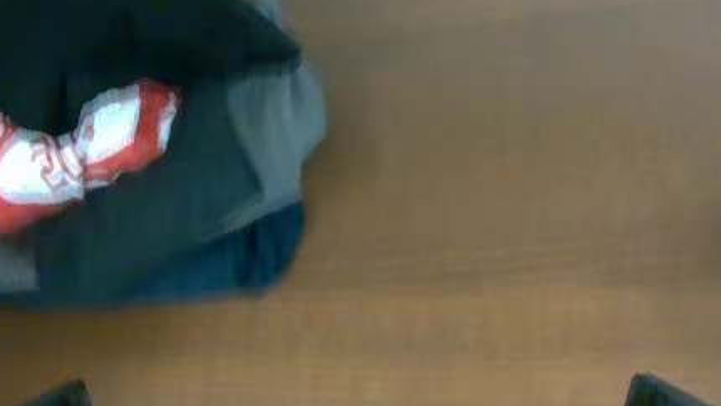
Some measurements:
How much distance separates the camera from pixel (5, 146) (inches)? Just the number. 13.5
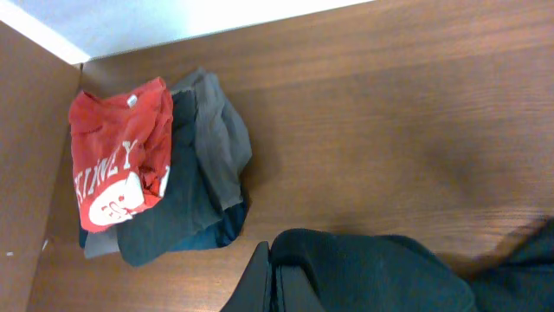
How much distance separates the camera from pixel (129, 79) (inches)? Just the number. 24.4
